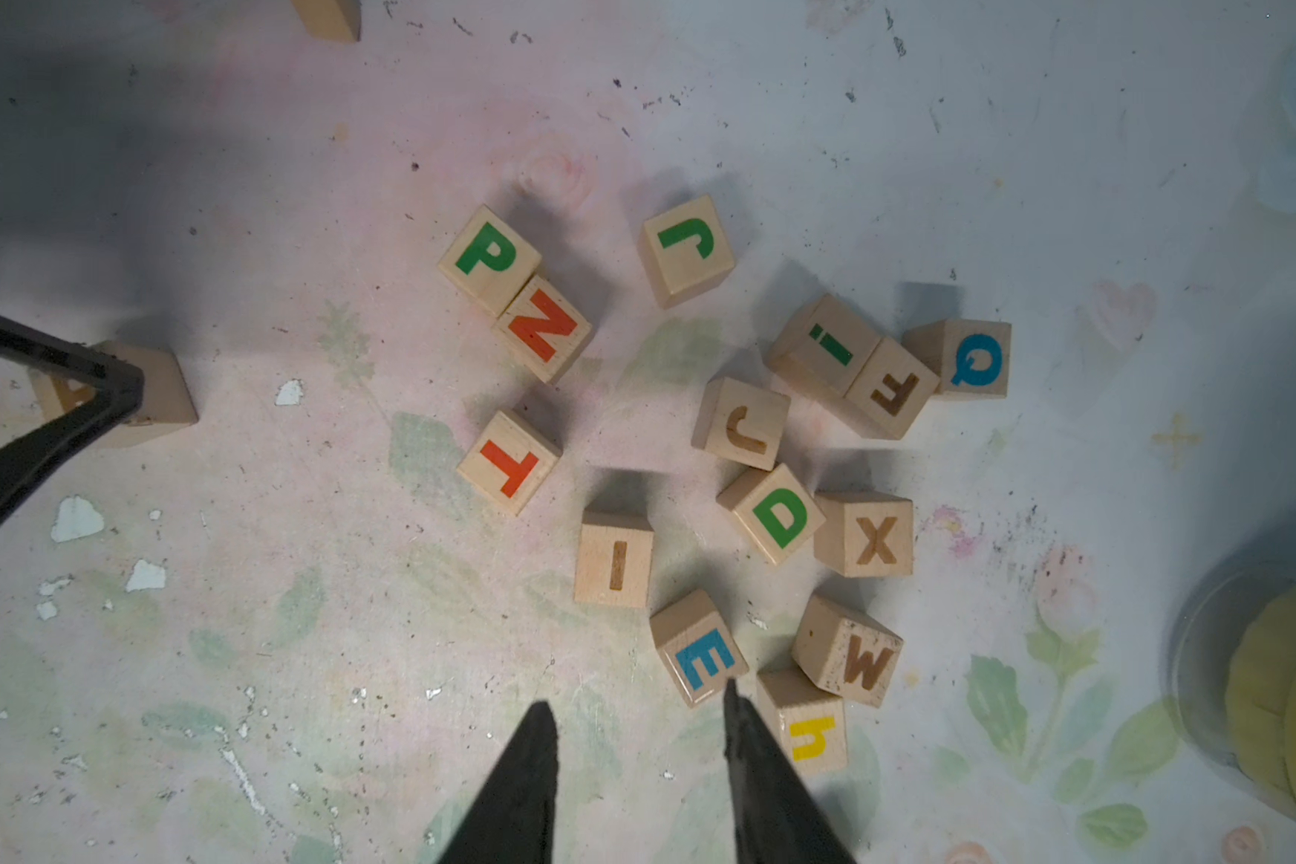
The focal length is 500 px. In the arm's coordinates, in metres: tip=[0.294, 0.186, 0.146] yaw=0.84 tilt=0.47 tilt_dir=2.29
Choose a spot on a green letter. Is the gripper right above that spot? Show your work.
Green letter: at (475, 255)
Where the gripper would land: (613, 566)
Gap right in the image ~ -0.054 m
Gap up in the image ~ 0.113 m
Image right, in the arm's axes = (cos(yaw), sin(yaw)) = (cos(0.84), sin(0.84)) = (0.667, 0.745)
Image up, in the arm's axes = (-sin(yaw), cos(yaw)) = (-0.745, 0.667)
Move = gap right * image right + gap up * image up = -0.054 * (0.667, 0.745) + 0.113 * (-0.745, 0.667) = (-0.120, 0.035) m
Target = tip + move = (0.294, 0.186) + (-0.120, 0.035) = (0.174, 0.221) m
Length of the move = sqrt((-0.120)**2 + 0.035**2) = 0.125 m
Lined up (within 0.02 m)? 0.125 >= 0.02, so no
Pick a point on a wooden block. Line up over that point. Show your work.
Wooden block: at (693, 639)
Where the gripper would land: (613, 566)
Gap right in the image ~ 0.032 m
Gap up in the image ~ -0.028 m
Image right, in the arm's axes = (cos(yaw), sin(yaw)) = (cos(0.84), sin(0.84)) = (0.667, 0.745)
Image up, in the arm's axes = (-sin(yaw), cos(yaw)) = (-0.745, 0.667)
Move = gap right * image right + gap up * image up = 0.032 * (0.667, 0.745) + (-0.028) * (-0.745, 0.667) = (0.042, 0.005) m
Target = tip + move = (0.294, 0.186) + (0.042, 0.005) = (0.336, 0.191) m
Length of the move = sqrt(0.042**2 + 0.005**2) = 0.042 m
Already lined up (within 0.02 m)? 0.042 >= 0.02, so no
